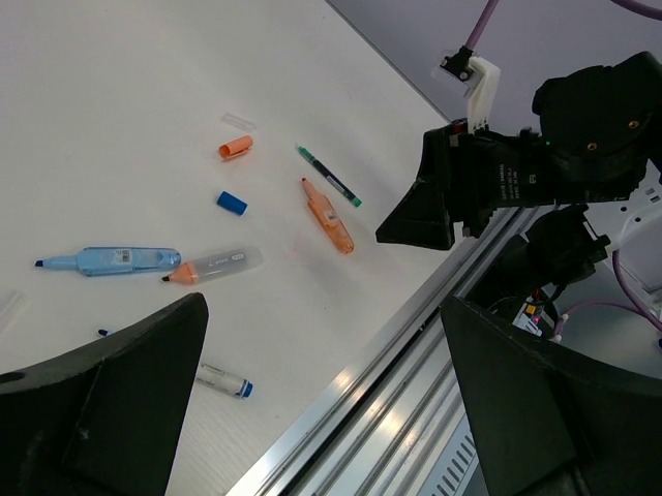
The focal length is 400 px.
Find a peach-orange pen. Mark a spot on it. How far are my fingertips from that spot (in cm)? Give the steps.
Where the fingertips would meet: pixel (327, 304), depth ≈ 14.9 cm
Peach-orange pen: pixel (321, 206), depth ≈ 50.5 cm
Ahead = object depth − fingertip depth = 50.5 − 14.9 = 35.6 cm
Right of the fingertips ≈ -1.2 cm
Down from the fingertips ≈ -7.6 cm
Straight-line distance = √(ahead² + right² + down²) = √(35.6² + (-1.2)² + (-7.6)²) = 36.4 cm
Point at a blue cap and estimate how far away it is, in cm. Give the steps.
Location: (229, 202)
Edge pixels: (220, 197), (245, 209)
Size in the image = √((245 − 220)² + (209 − 197)²) = 28 px
True size ≈ 3.1 cm
Depth = focal length × true size ÷ size in the image = 400 × 3.1 ÷ 28 = 44.3 cm
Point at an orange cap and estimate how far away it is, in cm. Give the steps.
Location: (238, 147)
Edge pixels: (220, 154), (252, 141)
Size in the image = √((252 − 220)² + (154 − 141)²) = 35 px
True size ≈ 4.4 cm
Depth = focal length × true size ÷ size in the image = 400 × 4.4 ÷ 35 = 50.3 cm
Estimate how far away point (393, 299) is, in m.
0.495
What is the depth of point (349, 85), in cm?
68.8
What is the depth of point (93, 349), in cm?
9.2
